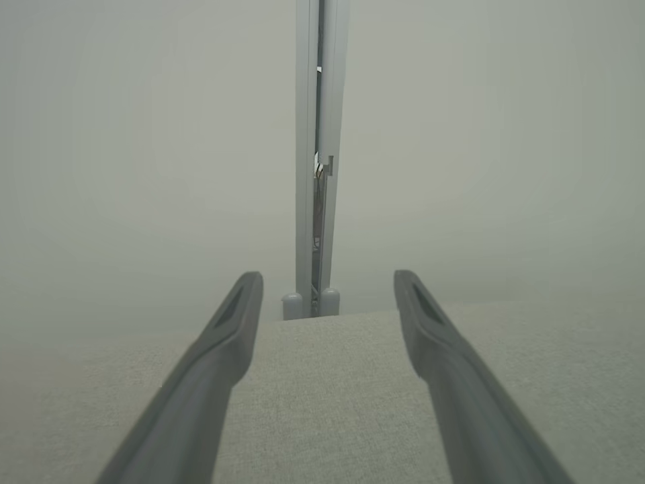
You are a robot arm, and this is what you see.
farther target (point 456,235, point 159,353): Point 456,235.
larger camera distance point 466,37 or point 420,314: Point 466,37.
dist the grey post at pixel 332,134 to point 541,253: 540 millimetres.
